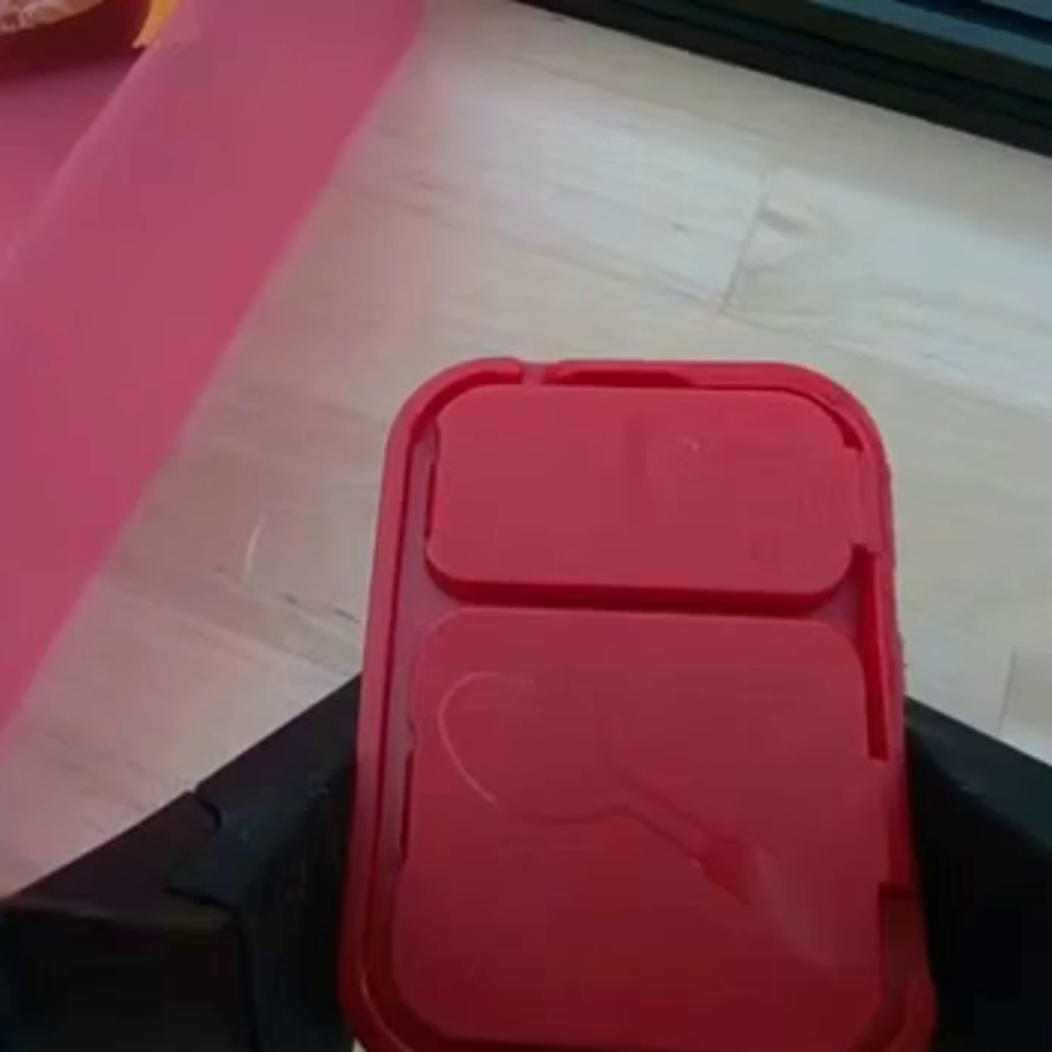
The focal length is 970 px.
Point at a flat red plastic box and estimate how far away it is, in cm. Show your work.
Location: (639, 716)
Endpoints: (362, 715), (901, 715)
Apparent span = 901 - 362 = 539 px
Actual span ≈ 4.7 cm
Distance = focal length * actual span / apparent span = 970 * 4.7 / 539 = 8.5 cm
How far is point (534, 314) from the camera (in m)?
0.19
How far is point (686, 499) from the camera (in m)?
0.09
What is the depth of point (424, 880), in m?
0.08
